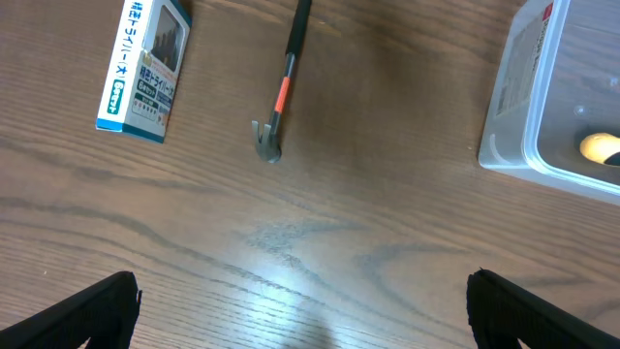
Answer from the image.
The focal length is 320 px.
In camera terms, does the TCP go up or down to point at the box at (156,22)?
up
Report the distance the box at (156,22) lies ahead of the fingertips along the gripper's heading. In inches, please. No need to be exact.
~9 inches
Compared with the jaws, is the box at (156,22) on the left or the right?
left
